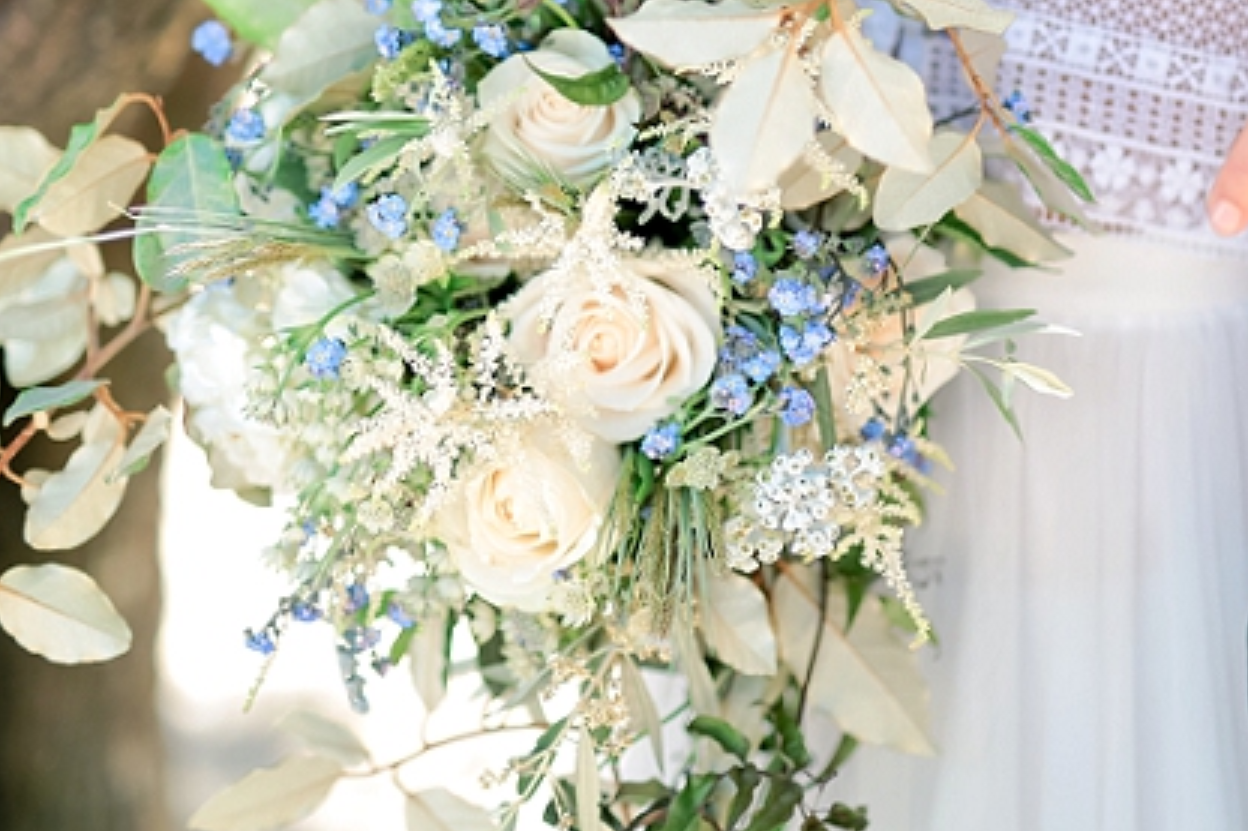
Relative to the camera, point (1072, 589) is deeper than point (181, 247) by 16.1 cm.
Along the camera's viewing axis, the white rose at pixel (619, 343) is 90.1 cm out.
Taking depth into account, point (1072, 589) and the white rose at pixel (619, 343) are 29.4 cm apart.
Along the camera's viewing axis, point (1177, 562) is 111.1 cm out.
